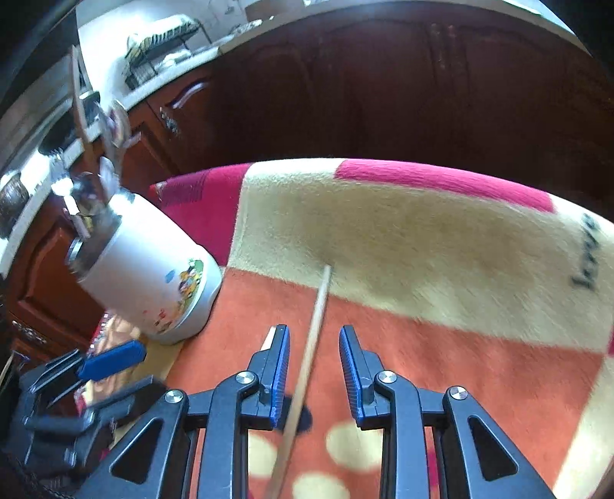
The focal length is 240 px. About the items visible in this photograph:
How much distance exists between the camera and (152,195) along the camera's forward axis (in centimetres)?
34.5

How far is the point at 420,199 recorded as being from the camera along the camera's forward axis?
0.136 meters

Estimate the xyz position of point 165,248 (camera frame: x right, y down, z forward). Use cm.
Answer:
(-11.0, -1.8, 15.7)

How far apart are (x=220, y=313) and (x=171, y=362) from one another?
7.4cm

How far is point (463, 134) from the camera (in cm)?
55.7

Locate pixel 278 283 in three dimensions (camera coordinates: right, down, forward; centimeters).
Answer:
(-2.5, 0.9, 19.4)

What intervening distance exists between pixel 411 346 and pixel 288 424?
0.093 metres

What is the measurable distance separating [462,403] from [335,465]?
0.099 metres

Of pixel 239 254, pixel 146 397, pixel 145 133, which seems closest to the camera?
pixel 146 397

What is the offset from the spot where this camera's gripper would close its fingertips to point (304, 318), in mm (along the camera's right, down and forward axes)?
(-4, -3, 42)

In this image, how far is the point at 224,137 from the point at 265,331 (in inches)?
36.88

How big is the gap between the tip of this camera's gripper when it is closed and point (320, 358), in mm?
32

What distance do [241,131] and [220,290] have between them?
37.23 inches

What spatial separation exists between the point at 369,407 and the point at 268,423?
3.4 centimetres

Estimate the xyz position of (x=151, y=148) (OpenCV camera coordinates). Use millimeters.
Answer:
(-523, -412, 576)

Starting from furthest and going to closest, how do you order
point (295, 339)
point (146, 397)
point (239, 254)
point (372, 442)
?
point (239, 254)
point (295, 339)
point (372, 442)
point (146, 397)

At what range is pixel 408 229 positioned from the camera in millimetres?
144

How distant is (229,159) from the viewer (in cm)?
88.1

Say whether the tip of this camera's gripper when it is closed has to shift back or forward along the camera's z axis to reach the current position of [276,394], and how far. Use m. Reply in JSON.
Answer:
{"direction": "back", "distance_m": 0.056}

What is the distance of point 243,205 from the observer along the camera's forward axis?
8.43 inches

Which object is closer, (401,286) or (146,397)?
(146,397)

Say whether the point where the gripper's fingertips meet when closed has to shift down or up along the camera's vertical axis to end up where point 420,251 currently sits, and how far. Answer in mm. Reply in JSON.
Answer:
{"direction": "up", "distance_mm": 50}

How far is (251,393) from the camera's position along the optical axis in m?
0.073

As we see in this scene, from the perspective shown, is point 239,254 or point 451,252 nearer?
point 451,252

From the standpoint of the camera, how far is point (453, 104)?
1.610ft

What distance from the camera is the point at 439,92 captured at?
18.92 inches

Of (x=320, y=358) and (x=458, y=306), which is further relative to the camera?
(x=320, y=358)
